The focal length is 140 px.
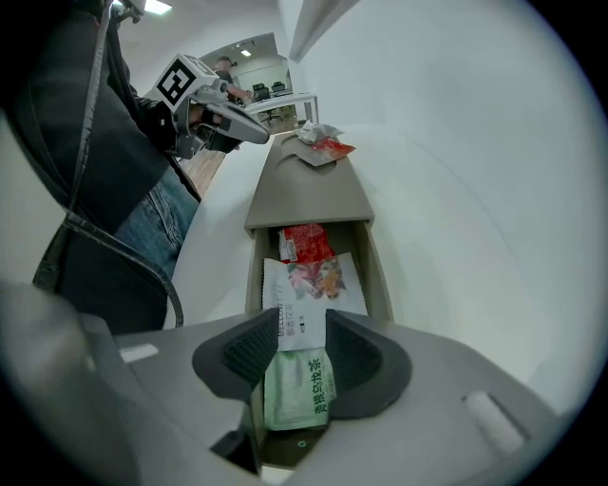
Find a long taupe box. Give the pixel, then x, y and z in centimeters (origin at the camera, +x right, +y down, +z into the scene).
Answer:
[309, 189], at (0.8, -5.2, 14.1)

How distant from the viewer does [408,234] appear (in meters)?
0.168

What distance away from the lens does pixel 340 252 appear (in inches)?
6.28

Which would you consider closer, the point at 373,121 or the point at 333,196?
the point at 333,196

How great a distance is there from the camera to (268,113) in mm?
3053

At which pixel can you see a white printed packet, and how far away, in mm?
[318,284], 131 mm

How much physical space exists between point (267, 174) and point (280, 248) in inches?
3.74

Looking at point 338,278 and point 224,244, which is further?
point 224,244

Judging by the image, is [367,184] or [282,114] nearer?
[367,184]

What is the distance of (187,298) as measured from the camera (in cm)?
16.5

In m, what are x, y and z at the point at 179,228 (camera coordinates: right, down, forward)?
(-0.237, -0.023, 0.227)

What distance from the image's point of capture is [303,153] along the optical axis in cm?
19.0

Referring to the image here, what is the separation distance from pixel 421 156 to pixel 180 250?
1.926 ft

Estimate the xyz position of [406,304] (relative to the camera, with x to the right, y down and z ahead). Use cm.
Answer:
(11.2, 6.9, 12.6)

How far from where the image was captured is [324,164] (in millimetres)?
167

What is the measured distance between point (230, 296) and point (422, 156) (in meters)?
0.505

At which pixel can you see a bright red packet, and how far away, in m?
[307, 244], 0.159 m

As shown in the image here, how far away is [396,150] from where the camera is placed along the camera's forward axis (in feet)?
0.961

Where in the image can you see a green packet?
(298, 387)

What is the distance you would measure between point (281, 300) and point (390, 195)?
0.230 meters

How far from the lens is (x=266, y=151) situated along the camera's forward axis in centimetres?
36.8
